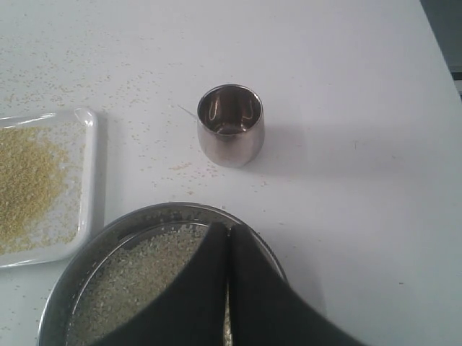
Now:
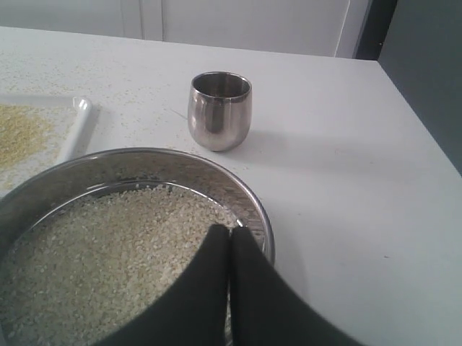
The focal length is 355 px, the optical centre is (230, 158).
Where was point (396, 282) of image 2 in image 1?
[411, 314]
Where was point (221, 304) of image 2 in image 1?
on the gripper
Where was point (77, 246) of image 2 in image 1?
[124, 311]
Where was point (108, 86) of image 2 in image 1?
[107, 79]
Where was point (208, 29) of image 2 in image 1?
out of view
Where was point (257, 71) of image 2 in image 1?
[267, 21]
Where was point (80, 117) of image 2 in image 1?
[90, 137]
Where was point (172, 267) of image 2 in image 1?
hidden
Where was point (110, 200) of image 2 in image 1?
[141, 250]
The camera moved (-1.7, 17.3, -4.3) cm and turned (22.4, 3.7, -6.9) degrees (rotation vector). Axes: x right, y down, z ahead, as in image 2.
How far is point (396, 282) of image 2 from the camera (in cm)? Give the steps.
Match in image 1: (411, 314)
Lens distortion: small
Corrected for the turn = (411, 314) rotated by (-22.4, -3.7, 6.9) degrees = (401, 546)
Disparity in y = 546 - 282 = 264 px
Pixels from centre = 546 - 158 = 388 px
Depth = (focal length * move down - pixels from centre * move ahead) / disparity = (355 * 17.3 - 388 * (-4.3)) / 264 = (6141.5 - (-1668.4)) / 264 = 7809.9 / 264 = 29.6 cm
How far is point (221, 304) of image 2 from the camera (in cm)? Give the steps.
Match in image 1: it moves with the camera, so can't triangulate
Depth by eye: about 7.4 cm
